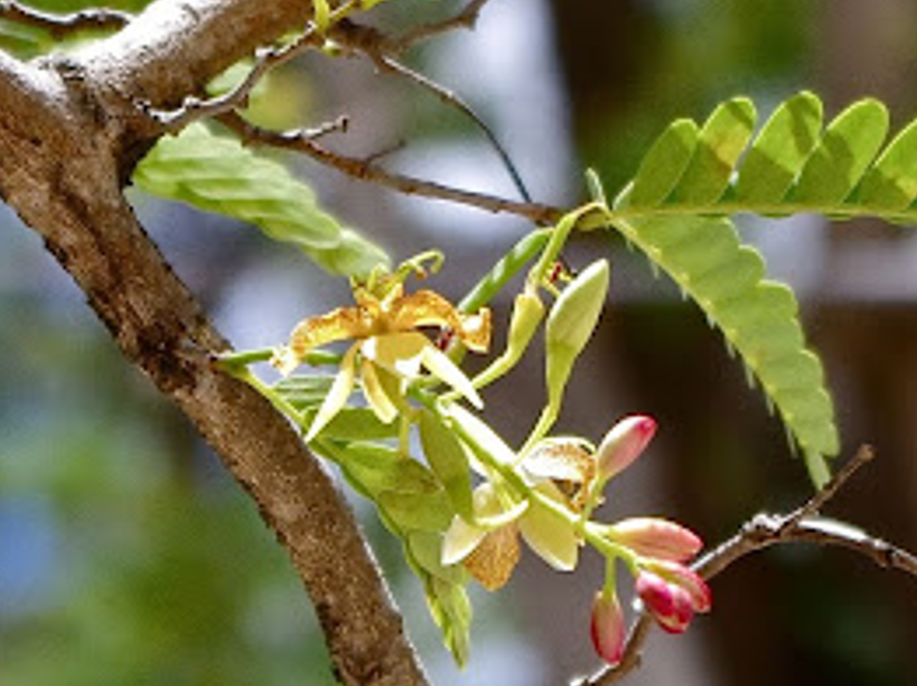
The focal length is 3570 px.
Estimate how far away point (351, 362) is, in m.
0.440
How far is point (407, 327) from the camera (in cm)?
44.2
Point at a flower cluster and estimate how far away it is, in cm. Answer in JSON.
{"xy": [484, 460], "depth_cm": 44.6}
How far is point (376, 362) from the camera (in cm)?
44.1
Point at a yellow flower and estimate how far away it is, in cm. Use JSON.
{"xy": [386, 344], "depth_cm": 44.1}
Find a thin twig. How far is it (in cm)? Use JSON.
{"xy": [887, 558], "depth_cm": 48.6}
